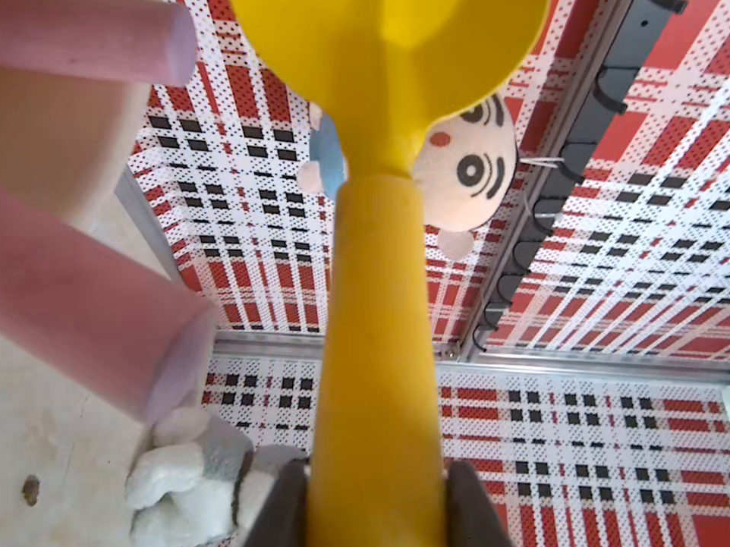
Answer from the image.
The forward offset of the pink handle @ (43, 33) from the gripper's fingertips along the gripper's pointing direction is 3.7 inches.
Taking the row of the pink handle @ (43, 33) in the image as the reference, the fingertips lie below it.
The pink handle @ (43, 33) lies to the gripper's left.
